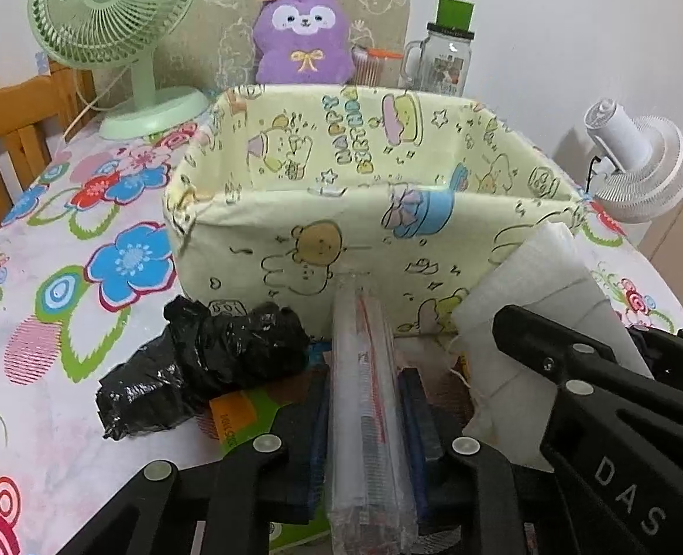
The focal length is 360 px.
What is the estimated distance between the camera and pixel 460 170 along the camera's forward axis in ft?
0.893

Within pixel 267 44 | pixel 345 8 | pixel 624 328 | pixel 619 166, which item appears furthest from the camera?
pixel 619 166

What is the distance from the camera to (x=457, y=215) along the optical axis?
0.457 ft

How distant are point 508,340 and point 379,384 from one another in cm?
5.7

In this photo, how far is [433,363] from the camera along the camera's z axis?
19.7 cm

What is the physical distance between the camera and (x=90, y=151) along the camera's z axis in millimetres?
376

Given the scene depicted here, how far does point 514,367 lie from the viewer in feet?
0.423

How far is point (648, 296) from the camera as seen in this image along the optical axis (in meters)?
0.251

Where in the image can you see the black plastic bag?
(206, 369)

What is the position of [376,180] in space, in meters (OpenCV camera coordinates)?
(0.028, -0.079, 0.287)

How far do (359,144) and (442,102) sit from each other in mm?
74

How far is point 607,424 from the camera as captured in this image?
0.167 ft

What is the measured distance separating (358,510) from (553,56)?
2.809 feet

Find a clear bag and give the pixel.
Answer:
(366, 401)

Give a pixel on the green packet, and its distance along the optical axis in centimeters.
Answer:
[247,415], 14.4 centimeters

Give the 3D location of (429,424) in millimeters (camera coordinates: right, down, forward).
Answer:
(21, 36, 81)

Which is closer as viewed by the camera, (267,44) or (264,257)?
(264,257)

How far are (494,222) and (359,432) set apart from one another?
0.353ft

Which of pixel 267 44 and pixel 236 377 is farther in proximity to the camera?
pixel 267 44

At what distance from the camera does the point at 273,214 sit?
0.128m
